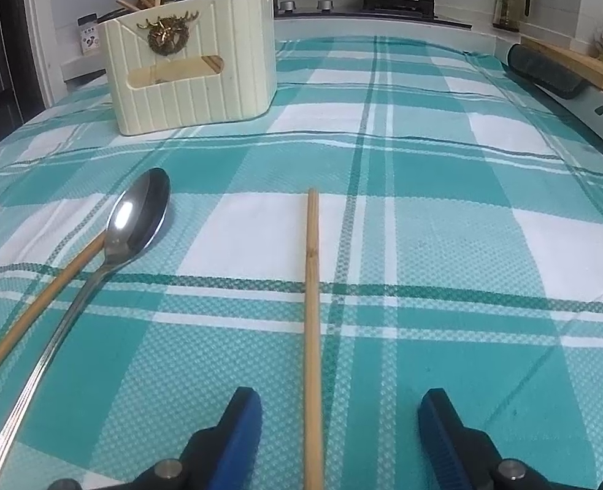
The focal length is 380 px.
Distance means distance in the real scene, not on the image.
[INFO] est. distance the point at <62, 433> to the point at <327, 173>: 20.7 centimeters.
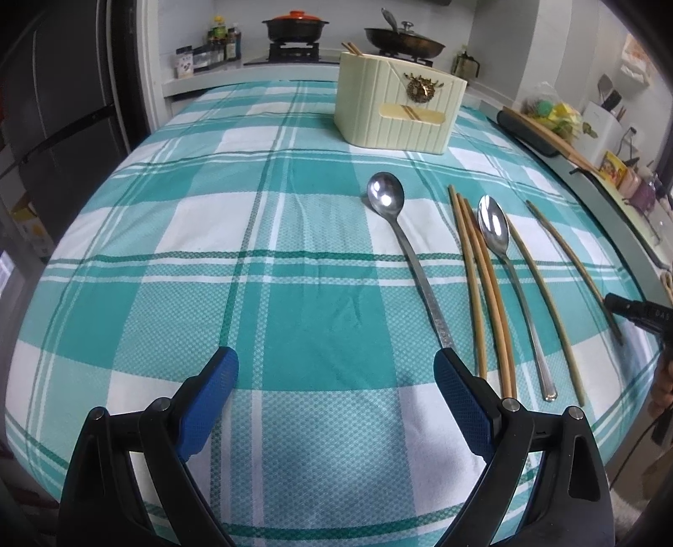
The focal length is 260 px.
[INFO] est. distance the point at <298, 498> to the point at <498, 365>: 14.2 centimeters.
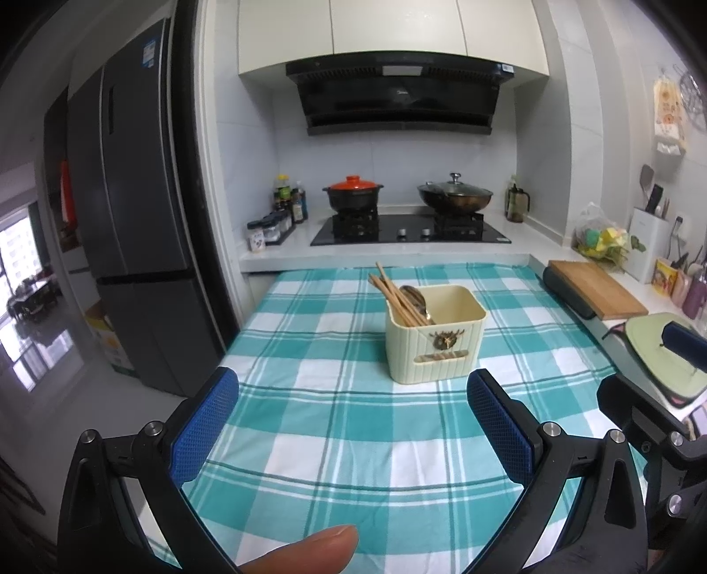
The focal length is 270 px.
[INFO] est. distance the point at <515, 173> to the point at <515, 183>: 7.4 centimeters.
